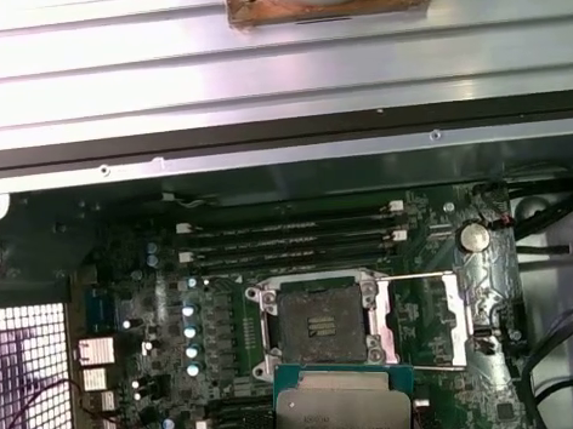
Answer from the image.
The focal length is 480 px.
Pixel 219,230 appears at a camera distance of 34.7 centimeters.
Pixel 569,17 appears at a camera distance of 36.9 centimeters.
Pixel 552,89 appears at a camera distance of 36.1 centimeters.
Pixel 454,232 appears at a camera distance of 33.6 centimeters.
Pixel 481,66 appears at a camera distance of 37.0 centimeters.
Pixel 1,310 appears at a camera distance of 25.5 centimeters.
